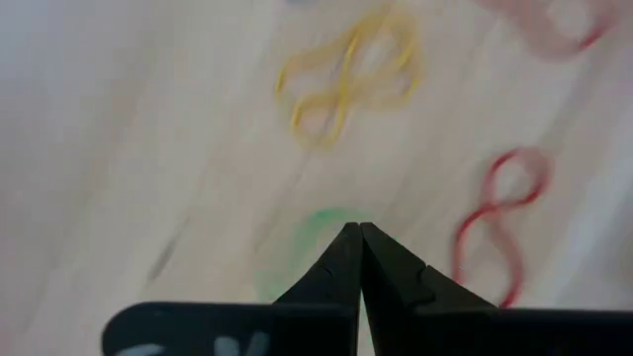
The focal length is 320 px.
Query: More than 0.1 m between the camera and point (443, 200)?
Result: yes
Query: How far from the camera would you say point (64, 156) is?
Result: Maybe 0.168 m.
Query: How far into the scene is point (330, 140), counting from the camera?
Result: Estimated at 0.159 m.
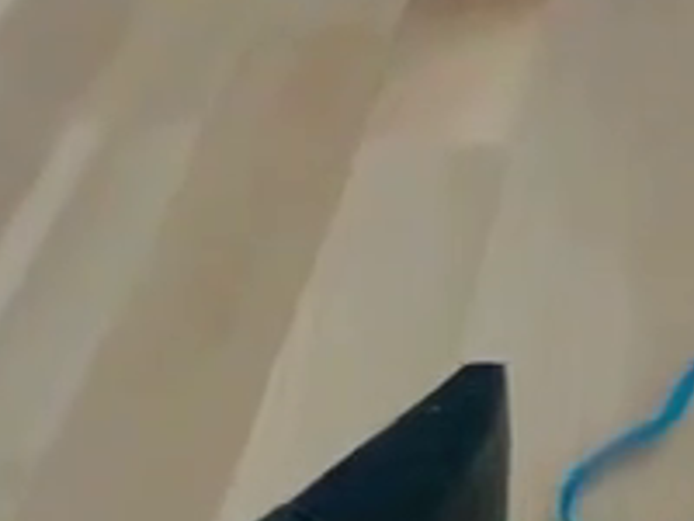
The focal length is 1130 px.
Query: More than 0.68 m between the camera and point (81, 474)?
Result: no
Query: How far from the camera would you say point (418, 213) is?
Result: Maybe 0.327 m.
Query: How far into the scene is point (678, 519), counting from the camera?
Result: Estimated at 0.255 m.
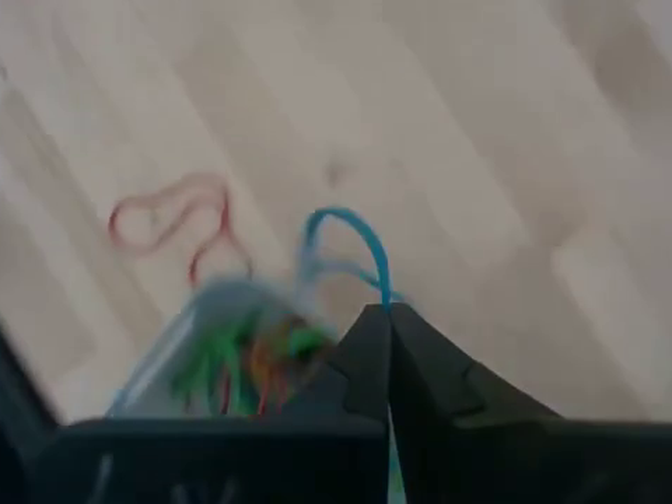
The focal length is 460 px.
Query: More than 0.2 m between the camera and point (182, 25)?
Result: yes
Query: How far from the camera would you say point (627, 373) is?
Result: Maybe 0.293 m.
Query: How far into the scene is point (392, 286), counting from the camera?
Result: Estimated at 0.295 m.
